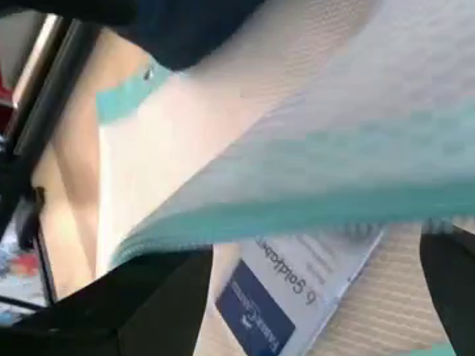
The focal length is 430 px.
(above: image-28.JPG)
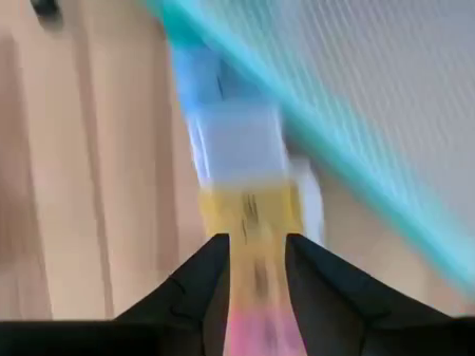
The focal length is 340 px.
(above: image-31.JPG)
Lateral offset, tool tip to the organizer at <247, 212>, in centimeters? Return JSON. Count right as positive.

{"right_cm": -0.3}

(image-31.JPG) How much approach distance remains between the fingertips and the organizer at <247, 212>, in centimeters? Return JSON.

{"estimate_cm": 4.5}

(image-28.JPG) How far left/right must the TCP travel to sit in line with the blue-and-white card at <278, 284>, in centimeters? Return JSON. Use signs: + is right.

{"right_cm": -1.3}

